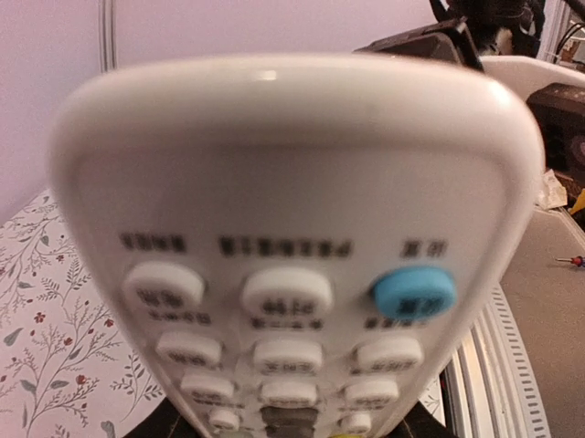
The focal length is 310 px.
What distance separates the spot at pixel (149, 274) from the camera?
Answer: about 3.4 cm
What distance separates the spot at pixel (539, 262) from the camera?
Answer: about 47.0 cm
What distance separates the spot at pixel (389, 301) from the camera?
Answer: about 3.3 cm
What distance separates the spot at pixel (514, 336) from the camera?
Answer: about 33.1 cm
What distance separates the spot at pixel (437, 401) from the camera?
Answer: about 26.5 cm
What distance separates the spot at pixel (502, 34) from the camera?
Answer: about 15.6 cm
